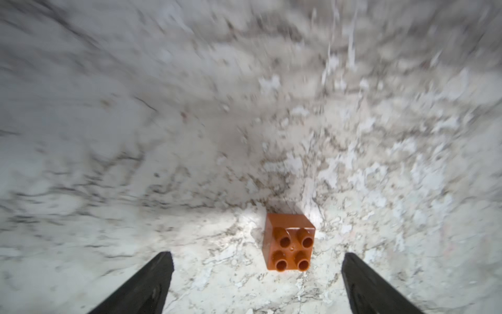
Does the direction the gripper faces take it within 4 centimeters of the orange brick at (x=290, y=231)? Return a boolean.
True

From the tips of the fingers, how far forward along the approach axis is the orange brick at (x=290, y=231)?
24 millimeters.

